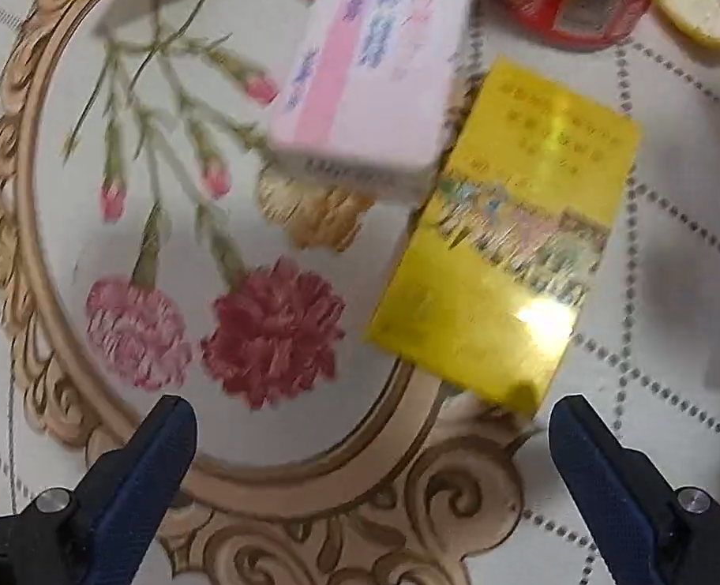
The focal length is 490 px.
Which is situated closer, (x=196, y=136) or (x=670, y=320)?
(x=670, y=320)

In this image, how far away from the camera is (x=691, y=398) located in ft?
0.41

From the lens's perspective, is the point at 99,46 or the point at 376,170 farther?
the point at 99,46

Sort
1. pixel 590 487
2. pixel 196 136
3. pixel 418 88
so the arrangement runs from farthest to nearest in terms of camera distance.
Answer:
pixel 196 136 > pixel 418 88 > pixel 590 487

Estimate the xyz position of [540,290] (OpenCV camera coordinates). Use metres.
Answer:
(0.049, 0.000, 0.127)

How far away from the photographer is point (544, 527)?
0.420 feet

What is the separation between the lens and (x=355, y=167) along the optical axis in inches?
5.16

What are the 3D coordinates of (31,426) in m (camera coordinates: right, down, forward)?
(-0.125, 0.053, 0.150)

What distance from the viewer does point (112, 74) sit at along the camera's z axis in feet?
0.53

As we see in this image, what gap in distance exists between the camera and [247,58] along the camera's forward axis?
0.15 m

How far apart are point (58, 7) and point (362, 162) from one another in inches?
7.32

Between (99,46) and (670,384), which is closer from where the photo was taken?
(670,384)

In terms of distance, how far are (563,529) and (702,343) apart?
7.4cm

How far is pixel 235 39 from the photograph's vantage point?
0.16 metres

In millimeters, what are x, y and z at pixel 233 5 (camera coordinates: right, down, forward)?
(-50, -109, 158)

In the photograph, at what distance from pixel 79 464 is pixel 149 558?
0.04 metres

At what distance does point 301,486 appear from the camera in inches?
5.42

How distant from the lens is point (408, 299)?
13.0cm

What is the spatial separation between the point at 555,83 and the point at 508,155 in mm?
31

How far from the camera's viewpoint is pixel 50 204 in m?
0.16

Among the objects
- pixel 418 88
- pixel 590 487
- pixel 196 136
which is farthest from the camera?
pixel 196 136

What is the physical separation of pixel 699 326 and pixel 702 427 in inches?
1.32

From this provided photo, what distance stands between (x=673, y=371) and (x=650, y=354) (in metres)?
0.01
